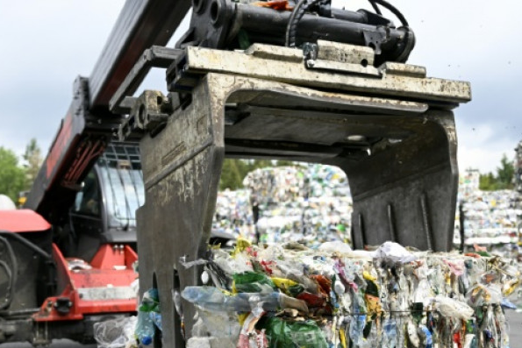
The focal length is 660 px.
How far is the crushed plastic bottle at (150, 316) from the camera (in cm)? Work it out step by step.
Endpoints: (154, 288), (146, 345)
Actual size ≈ 26.5 cm
Apparent size = √((154 - 146)² + (345 - 288)²) = 58 px
Depth = focal length × actual size / apparent size = 660 × 26.5 / 58 = 301.6 cm
